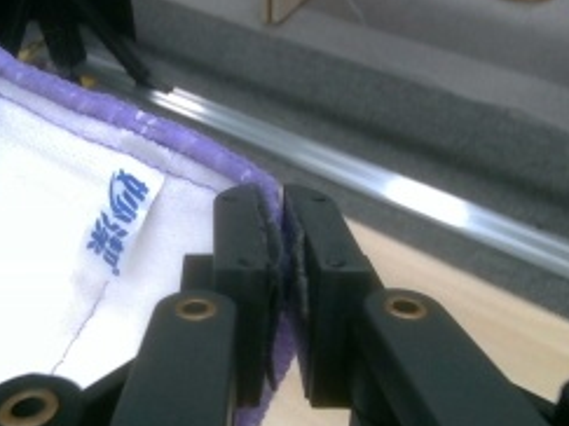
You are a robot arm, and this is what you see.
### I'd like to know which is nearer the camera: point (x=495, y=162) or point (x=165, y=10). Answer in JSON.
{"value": "point (x=495, y=162)"}

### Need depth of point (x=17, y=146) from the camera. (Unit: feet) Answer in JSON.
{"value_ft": 0.4}

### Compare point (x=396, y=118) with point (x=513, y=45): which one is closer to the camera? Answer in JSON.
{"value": "point (x=396, y=118)"}

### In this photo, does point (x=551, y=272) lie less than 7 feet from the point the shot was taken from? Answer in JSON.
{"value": true}

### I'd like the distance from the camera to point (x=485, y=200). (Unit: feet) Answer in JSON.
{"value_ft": 4.1}

